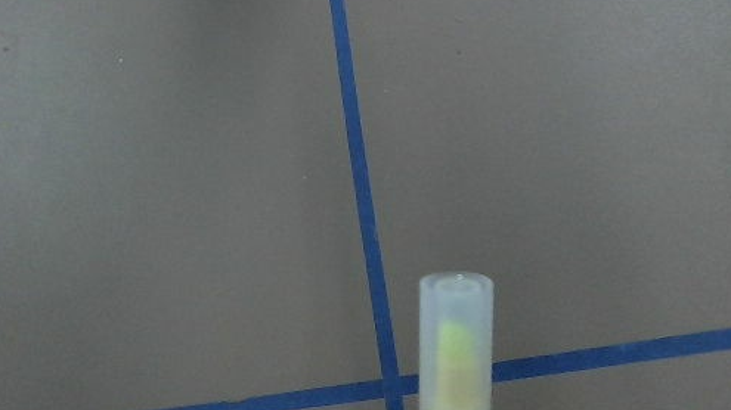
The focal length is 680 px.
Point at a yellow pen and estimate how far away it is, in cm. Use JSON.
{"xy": [457, 301], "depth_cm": 15.1}
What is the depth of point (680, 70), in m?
0.380
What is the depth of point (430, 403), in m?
0.148
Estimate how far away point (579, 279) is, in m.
0.364
